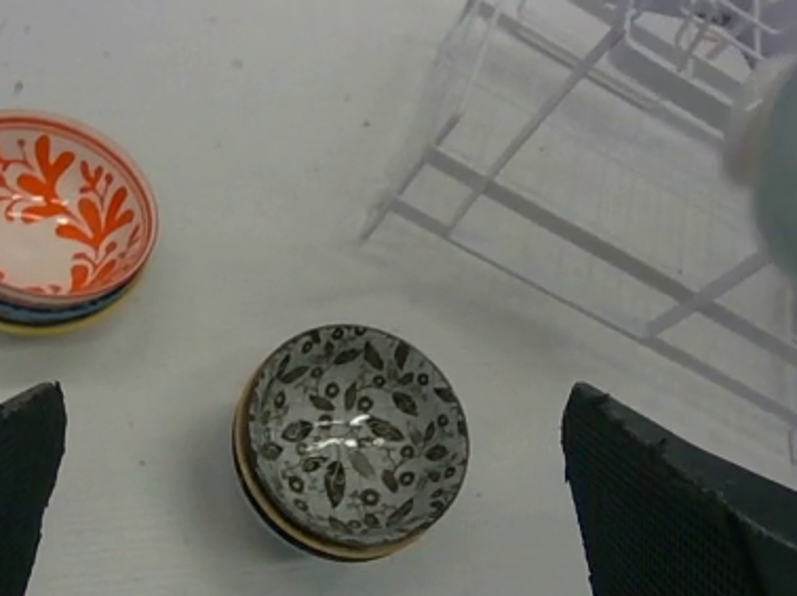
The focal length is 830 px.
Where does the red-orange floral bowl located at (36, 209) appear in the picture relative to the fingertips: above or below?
The red-orange floral bowl located at (36, 209) appears above the fingertips in the picture.

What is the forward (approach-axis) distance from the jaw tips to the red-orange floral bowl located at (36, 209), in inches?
Estimated 10.4 inches.

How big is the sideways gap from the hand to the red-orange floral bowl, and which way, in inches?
Close to 6.5 inches left.

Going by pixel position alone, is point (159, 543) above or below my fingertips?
In the picture, point (159, 543) is below the fingertips.

